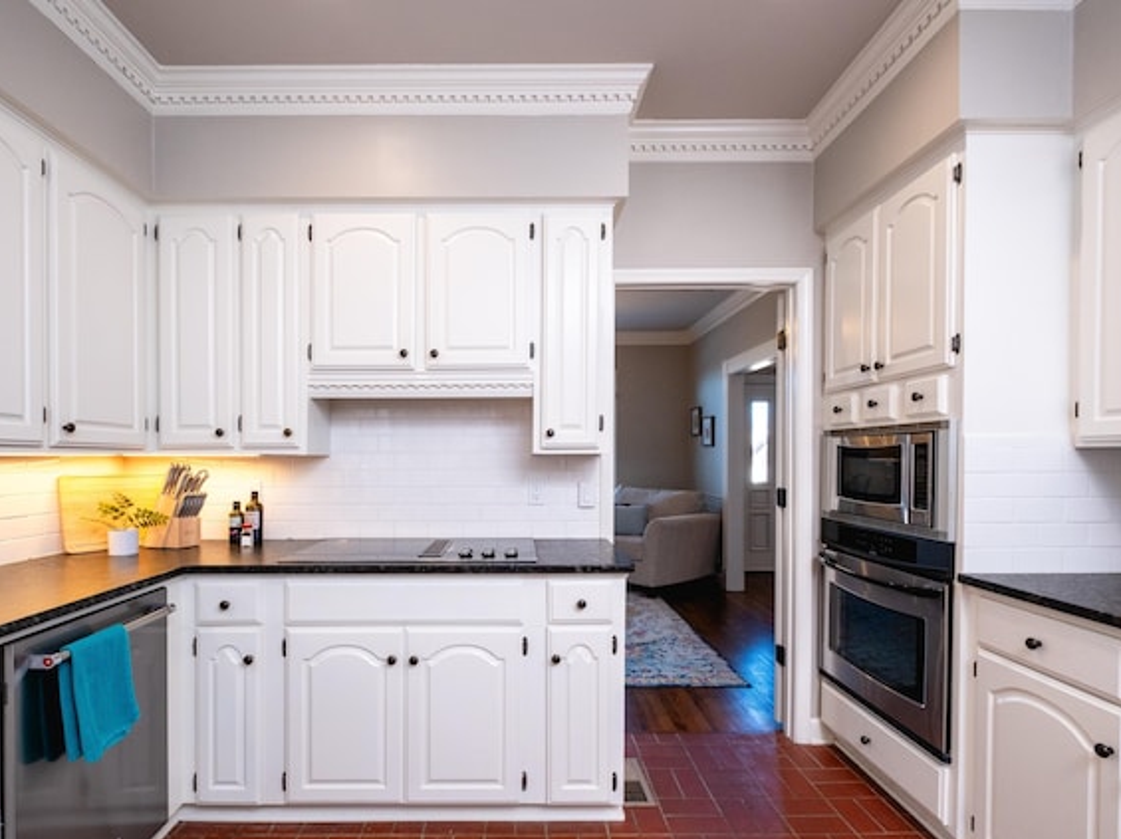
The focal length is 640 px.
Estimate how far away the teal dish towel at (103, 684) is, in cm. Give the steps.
Edge pixels: (86, 635), (99, 760)
True size ~ 32.0 cm
Size in the image = sqrt((99 - 86)**2 + (760 - 635)**2) = 126 px
Depth = focal length * true size / size in the image = 640 * 32.0 / 126 = 162.5 cm
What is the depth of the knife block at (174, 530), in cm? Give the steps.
Edge pixels: (142, 535), (201, 532)
True size ~ 22.8 cm
Size in the image = sqrt((201 - 142)**2 + (535 - 532)**2) = 59 px
Depth = focal length * true size / size in the image = 640 * 22.8 / 59 = 247.3 cm
